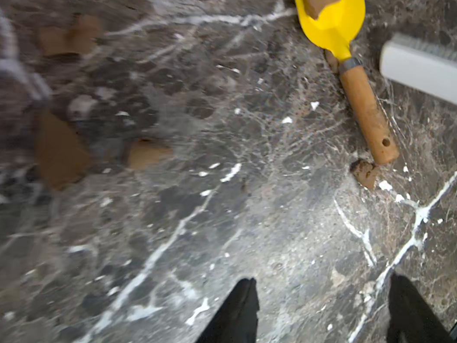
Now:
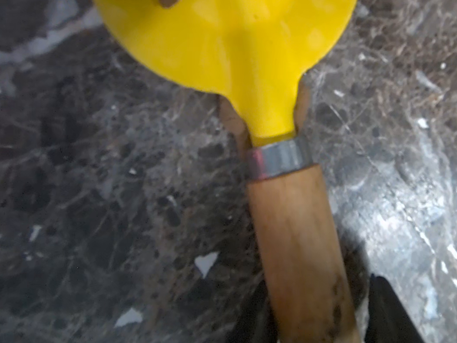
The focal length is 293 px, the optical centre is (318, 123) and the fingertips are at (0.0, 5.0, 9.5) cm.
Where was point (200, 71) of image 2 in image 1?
[322, 41]
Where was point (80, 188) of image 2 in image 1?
[277, 68]
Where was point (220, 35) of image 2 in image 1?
[327, 29]
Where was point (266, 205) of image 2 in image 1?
[347, 76]
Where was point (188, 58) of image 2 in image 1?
[319, 36]
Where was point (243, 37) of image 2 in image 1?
[333, 30]
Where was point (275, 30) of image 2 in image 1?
[341, 28]
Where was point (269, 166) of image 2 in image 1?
[348, 66]
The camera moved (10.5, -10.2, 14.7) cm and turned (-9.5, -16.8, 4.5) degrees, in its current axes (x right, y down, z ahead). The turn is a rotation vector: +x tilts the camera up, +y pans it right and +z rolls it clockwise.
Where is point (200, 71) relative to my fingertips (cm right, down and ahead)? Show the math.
Same point in image 1: (322, 41)
Lens distortion: small
With the camera's turn undone = (322, 41) rotated by (9.5, 16.8, -4.5) degrees = (405, -24)
Parallax in x = 405 − 200 = 205 px
Pixels from centre = 405 − 318 = 87 px
Depth = (focal length × move right − pixels from centre × move ahead) ÷ parallax = (293 × 10.5 − 87 × 14.7) ÷ 205 = (3076.5 − 1278.9) ÷ 205 = 1797.6 ÷ 205 = 8.8 cm
Right of the camera = (x − centre x) × depth ÷ focal length = (200 − 318) × 8.8 ÷ 293 = -3.5 cm
Down from the camera = (y − centre y) × depth ÷ focal length = (71 − 123) × 8.8 ÷ 293 = -1.6 cm
Offset = (right, down, depth) − fingertips = (-3.5, -1.6, 8.8) − (0.0, 5.0, 9.5) = (-3.5, -6.6, -0.7) cm
Between the fingers? no
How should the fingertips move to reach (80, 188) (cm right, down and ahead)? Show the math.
Same point in image 1: (277, 68)
Lens distortion: small
With the camera's turn undone = (277, 68) rotated by (9.5, 16.8, -4.5) degrees = (357, 15)
Parallax in x = 357 − 80 = 277 px
Pixels from centre = 357 − 318 = 39 px
Depth = (focal length × move right − pixels from centre × move ahead) ÷ parallax = (293 × 10.5 − 39 × 14.7) ÷ 277 = (3076.5 − 573.3) ÷ 277 = 2503.2 ÷ 277 = 9.0 cm
Right of the camera = (x − centre x) × depth ÷ focal length = (80 − 318) × 9.0 ÷ 293 = -7.3 cm
Down from the camera = (y − centre y) × depth ÷ focal length = (188 − 123) × 9.0 ÷ 293 = 2.0 cm
Offset = (right, down, depth) − fingertips = (-7.3, 2.0, 9.0) − (0.0, 5.0, 9.5) = (-7.3, -3.0, -0.5) cm
Between the fingers? no
